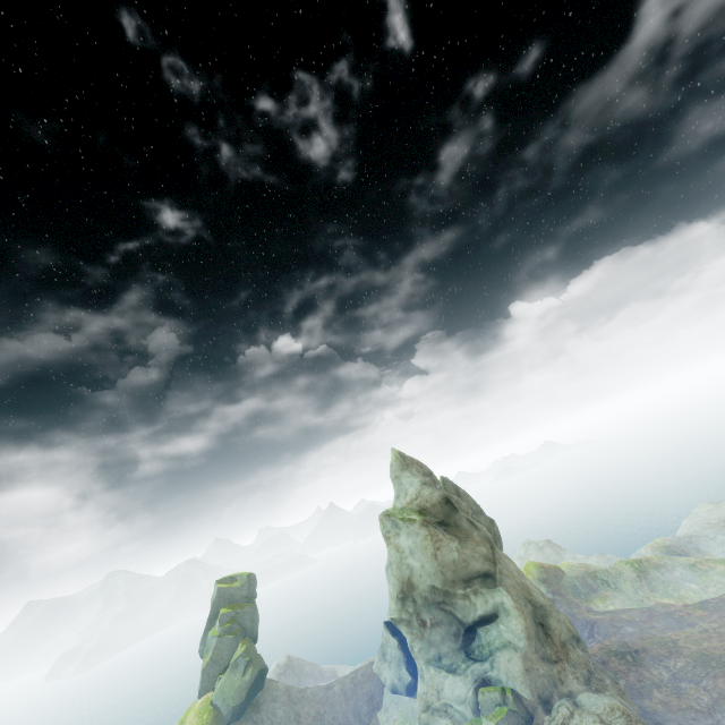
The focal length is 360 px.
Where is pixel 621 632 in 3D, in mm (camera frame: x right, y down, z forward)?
(31396, 32770, 43969)

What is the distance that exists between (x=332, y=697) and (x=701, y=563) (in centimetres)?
5805

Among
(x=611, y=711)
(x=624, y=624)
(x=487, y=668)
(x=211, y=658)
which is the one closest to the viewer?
(x=611, y=711)

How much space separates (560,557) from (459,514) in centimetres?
4834

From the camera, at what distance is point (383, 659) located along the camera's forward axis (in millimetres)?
51875

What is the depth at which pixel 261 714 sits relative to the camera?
1975 inches

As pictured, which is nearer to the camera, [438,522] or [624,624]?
[438,522]

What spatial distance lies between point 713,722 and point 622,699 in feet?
29.3

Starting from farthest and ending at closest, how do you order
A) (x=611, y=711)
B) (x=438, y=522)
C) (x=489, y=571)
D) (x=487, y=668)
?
(x=438, y=522), (x=489, y=571), (x=487, y=668), (x=611, y=711)

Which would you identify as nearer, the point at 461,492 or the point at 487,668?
the point at 487,668

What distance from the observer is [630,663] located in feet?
128

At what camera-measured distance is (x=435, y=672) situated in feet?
112

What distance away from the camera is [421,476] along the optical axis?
4647 centimetres

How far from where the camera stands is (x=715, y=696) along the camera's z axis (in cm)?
3250

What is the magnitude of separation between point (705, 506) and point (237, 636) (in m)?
95.0

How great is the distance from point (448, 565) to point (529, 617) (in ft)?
26.9

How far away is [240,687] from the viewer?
50625 mm

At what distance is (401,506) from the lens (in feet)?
141

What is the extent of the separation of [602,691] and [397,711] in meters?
30.2

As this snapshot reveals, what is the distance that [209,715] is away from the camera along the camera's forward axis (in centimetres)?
4900

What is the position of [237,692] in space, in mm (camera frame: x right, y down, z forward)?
(-17330, 45718, 50188)

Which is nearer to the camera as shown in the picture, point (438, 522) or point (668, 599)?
point (438, 522)

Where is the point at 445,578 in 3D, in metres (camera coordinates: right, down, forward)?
(8.62, 22.34, 37.53)
